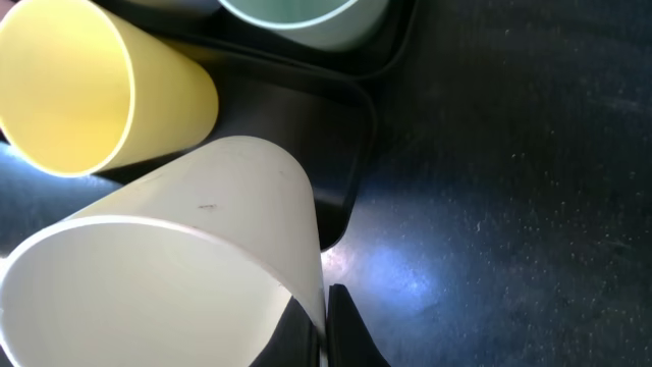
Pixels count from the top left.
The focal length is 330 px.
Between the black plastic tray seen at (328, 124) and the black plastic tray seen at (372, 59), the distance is 1.7 inches.
